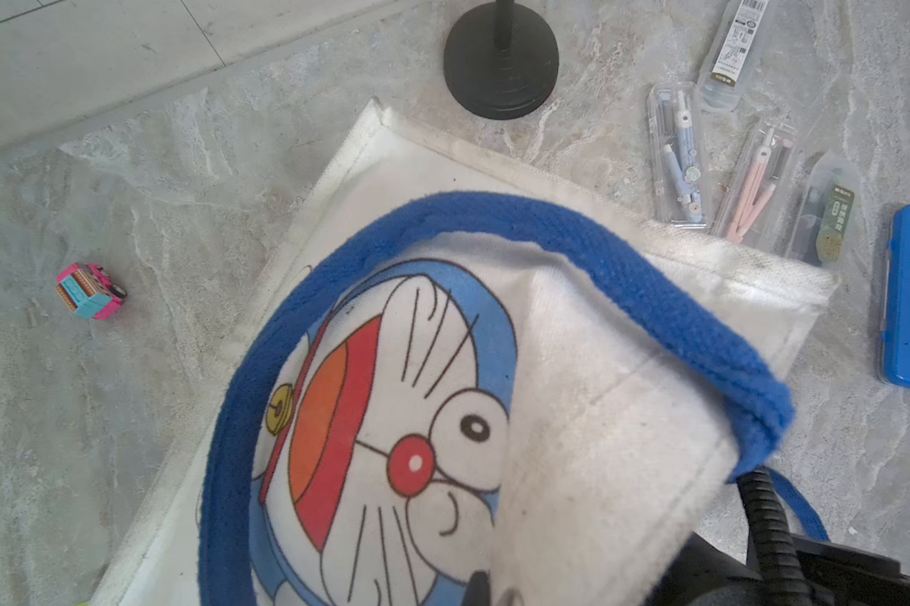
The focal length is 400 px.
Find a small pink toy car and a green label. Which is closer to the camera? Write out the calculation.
Small pink toy car: pixel (87, 290), depth ≈ 31.8 cm
Green label: pixel (841, 199), depth ≈ 36.2 cm
Comparison: 31.8 < 36.2
Answer: small pink toy car
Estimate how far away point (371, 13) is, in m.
0.40
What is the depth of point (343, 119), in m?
0.38
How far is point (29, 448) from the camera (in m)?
0.33
